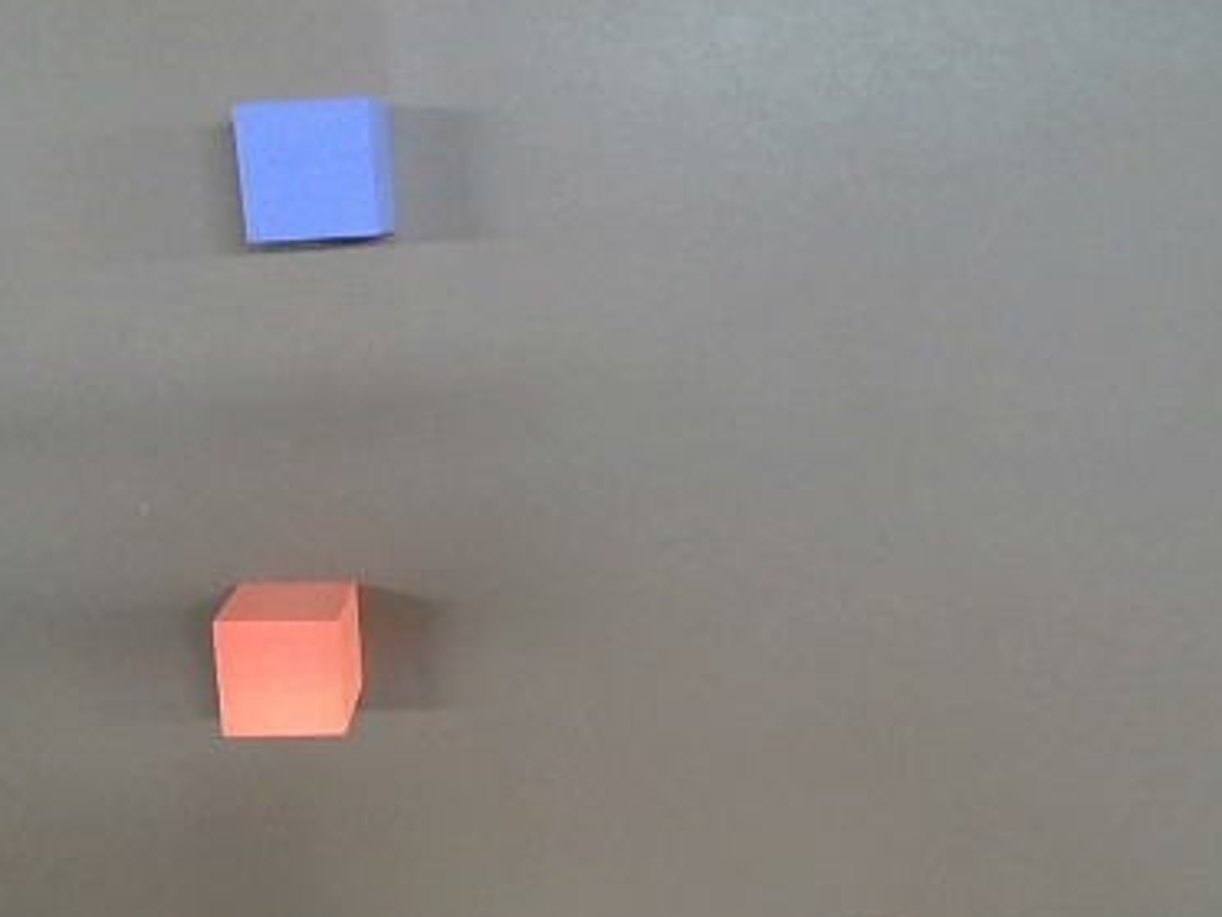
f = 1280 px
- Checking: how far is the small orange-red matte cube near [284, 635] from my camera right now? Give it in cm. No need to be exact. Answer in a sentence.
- The small orange-red matte cube near [284, 635] has a depth from the camera of 61 centimeters.
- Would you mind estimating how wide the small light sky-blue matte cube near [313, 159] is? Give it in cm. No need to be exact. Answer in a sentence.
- The real width of the small light sky-blue matte cube near [313, 159] is roughly 7 centimeters.
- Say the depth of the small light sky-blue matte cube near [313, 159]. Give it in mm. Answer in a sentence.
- The small light sky-blue matte cube near [313, 159] is at a depth of 565 millimeters.
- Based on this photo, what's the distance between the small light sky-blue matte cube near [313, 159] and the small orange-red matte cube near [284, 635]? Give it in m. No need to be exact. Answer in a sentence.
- A string stretched from the small light sky-blue matte cube near [313, 159] to the small orange-red matte cube near [284, 635] would measure 0.22 meters.
